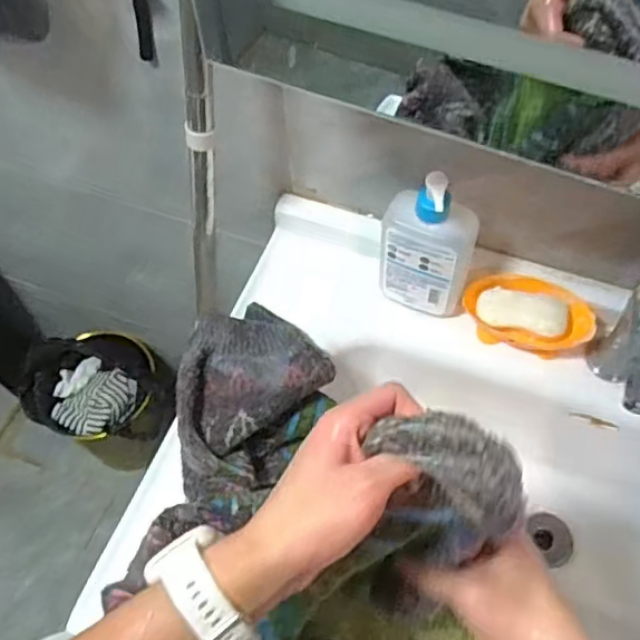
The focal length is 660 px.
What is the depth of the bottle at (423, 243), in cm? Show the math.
Edges: (435, 170), (435, 316)
Actual size ≈ 14.6 cm
Size in the image = 316 - 170 = 146 px
Distance = focal length * actual size / size in the image = 660 * 14.6 / 146 = 66.0 cm
